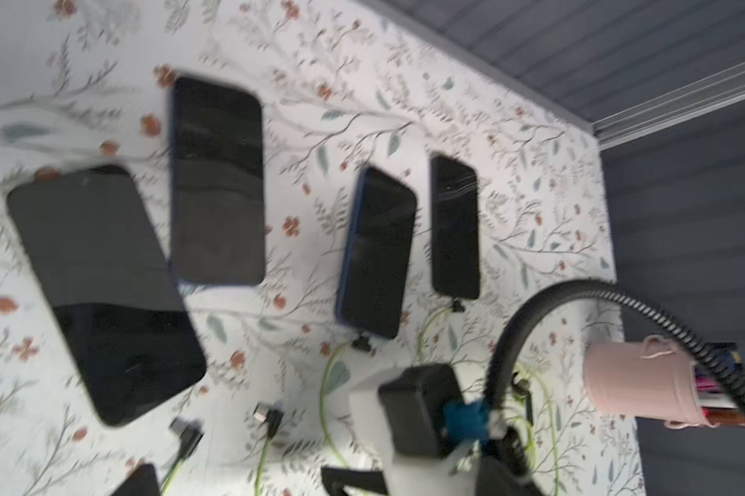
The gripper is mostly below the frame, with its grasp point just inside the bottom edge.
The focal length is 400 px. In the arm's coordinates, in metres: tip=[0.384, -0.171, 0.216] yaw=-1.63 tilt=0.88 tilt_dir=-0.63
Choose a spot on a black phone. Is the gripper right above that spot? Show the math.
Black phone: at (455, 246)
Spot straight below the gripper: (149, 406)
Offset right in the picture ≈ 0.300 m
Offset up in the picture ≈ 0.137 m
Picture right, in the arm's axes = (cos(yaw), sin(yaw)) = (cos(-1.63), sin(-1.63)) = (-0.059, -0.998)
Picture up, in the arm's axes = (-sin(yaw), cos(yaw)) = (0.998, -0.059)
Move = offset right × picture right + offset up × picture up = 0.300 × (-0.059, -0.998) + 0.137 × (0.998, -0.059) = (0.119, -0.307) m
New position = tip + move = (0.384, -0.171) + (0.119, -0.307) = (0.503, -0.478) m
Distance to move = √(0.119² + (-0.307)²) = 0.329 m
Lined up (within 0.02 m)? 0.329 ≥ 0.02, so no
